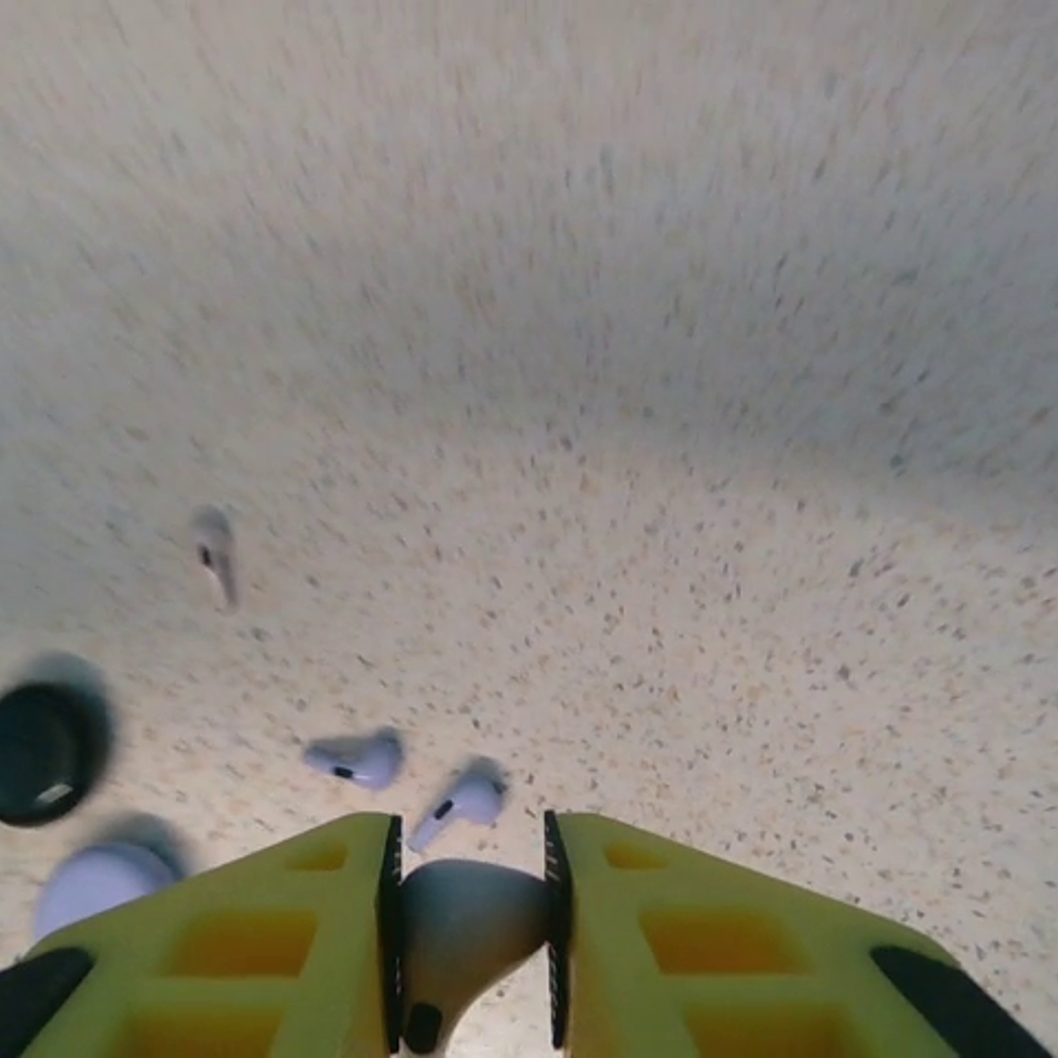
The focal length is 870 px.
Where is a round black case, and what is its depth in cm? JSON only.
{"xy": [36, 754], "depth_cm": 28.5}
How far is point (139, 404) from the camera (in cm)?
32.5
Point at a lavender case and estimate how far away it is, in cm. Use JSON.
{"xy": [102, 878], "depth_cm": 27.4}
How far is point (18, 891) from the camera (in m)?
0.299
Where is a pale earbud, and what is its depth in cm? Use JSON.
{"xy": [463, 922], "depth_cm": 8.9}
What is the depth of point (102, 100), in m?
0.354
